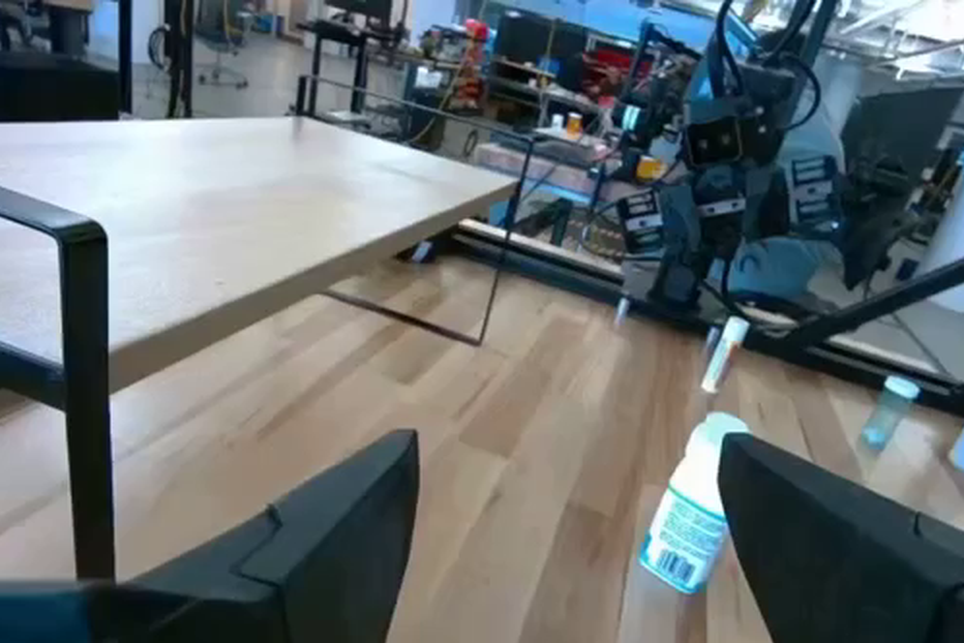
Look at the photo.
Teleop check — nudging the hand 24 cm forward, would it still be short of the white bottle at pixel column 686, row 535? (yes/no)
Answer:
no
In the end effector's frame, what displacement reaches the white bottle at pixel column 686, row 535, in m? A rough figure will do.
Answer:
0.07 m to the right; 0.15 m down; 0.18 m forward
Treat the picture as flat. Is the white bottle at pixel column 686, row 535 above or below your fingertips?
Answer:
below
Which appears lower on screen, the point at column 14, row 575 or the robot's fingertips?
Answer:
the point at column 14, row 575
